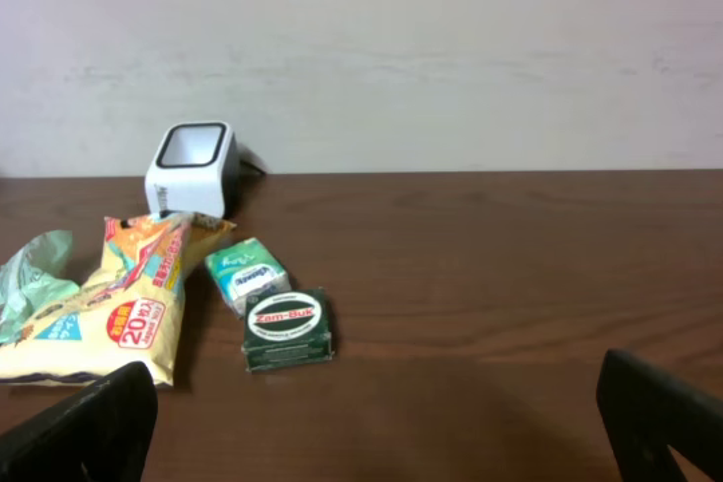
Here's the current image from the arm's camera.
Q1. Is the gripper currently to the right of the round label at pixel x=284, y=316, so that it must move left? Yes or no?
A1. yes

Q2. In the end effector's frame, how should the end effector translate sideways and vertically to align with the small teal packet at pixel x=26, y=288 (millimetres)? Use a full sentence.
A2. The sideways and vertical offset from the gripper's axis to the small teal packet at pixel x=26, y=288 is 276 millimetres to the left and 108 millimetres down.

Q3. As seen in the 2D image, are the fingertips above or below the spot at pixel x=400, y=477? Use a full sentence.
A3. The fingertips appear above the spot at pixel x=400, y=477 in the 2D image.

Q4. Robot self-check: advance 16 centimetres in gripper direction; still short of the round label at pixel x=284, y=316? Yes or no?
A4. yes

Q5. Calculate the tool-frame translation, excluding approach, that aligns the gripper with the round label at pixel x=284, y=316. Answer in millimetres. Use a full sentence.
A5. To line the gripper up with the round label at pixel x=284, y=316 in its own frame, it should move 64 millimetres to the left and 117 millimetres down.

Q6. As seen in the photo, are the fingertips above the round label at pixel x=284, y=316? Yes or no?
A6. No.

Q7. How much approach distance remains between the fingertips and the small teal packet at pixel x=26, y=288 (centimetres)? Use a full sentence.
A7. For the fingertips to be even with the small teal packet at pixel x=26, y=288, the arm must advance 22.3 centimetres.

